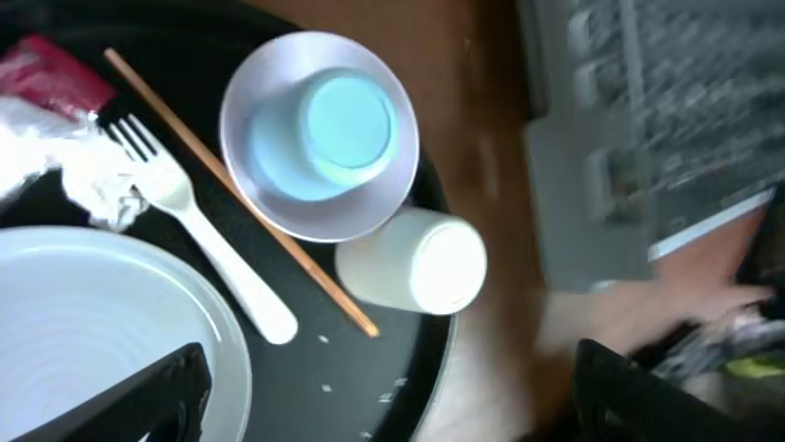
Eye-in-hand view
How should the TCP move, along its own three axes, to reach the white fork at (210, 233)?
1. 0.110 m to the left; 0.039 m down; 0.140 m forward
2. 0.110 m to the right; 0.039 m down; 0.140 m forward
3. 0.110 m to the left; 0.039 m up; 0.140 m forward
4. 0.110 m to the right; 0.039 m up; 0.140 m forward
1
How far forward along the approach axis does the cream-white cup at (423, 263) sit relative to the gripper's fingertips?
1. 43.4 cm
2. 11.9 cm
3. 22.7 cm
2
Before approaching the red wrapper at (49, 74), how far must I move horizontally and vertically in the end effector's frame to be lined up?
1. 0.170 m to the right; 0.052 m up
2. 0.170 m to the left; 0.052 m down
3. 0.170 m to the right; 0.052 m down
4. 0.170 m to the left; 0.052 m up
4
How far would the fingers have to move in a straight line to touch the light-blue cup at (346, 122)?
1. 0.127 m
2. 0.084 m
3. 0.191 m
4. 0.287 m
1
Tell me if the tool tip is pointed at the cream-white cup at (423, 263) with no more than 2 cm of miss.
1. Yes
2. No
2
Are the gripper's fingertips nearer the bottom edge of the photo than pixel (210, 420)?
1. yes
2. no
2
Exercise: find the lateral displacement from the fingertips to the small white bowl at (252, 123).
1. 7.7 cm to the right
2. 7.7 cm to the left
2
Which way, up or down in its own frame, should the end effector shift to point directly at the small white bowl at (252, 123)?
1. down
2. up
2
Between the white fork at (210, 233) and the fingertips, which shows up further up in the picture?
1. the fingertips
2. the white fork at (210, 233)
2
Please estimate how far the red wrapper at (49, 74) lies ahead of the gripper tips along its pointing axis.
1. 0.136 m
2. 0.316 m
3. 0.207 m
1
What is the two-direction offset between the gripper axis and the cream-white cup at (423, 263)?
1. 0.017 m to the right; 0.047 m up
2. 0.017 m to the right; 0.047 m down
2
